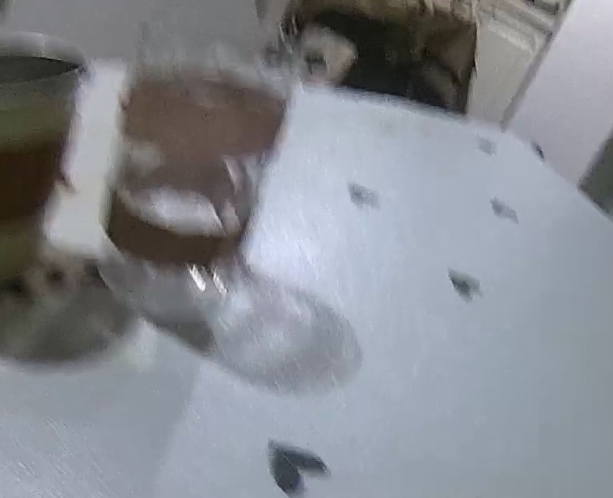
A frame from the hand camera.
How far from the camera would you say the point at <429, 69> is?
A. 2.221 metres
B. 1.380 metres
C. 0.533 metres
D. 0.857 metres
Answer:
B
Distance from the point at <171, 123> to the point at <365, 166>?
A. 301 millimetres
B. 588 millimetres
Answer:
A
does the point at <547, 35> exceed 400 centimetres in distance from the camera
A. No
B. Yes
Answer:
A
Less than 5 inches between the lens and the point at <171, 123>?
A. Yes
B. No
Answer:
B
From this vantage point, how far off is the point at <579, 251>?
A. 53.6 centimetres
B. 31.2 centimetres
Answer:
A
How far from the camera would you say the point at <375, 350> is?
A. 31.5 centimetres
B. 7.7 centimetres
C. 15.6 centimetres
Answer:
A
